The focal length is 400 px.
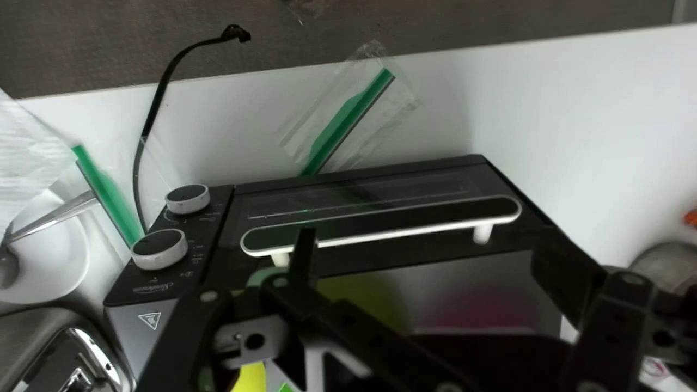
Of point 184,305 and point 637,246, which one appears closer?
point 184,305

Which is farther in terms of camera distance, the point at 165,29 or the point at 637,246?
the point at 165,29

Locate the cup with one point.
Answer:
(251, 377)

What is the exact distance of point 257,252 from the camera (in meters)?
0.281

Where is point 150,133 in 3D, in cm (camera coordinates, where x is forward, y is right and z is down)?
(45.9, -23.0, -7.4)

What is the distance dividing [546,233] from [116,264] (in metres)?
0.526

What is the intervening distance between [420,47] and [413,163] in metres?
0.912

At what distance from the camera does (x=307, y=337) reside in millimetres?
94

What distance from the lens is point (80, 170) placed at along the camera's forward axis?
46.2cm

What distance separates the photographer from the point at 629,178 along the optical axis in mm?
523

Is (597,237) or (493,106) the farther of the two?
(597,237)

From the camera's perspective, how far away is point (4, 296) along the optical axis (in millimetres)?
506

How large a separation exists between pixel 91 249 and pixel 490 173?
48.7cm

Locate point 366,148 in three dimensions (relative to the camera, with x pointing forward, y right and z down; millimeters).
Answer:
(482, 18, -60)

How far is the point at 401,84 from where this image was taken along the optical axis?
18.08 inches

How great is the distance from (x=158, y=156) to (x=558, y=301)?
1.481 feet

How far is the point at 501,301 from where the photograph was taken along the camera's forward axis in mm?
319

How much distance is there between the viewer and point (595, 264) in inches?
5.01
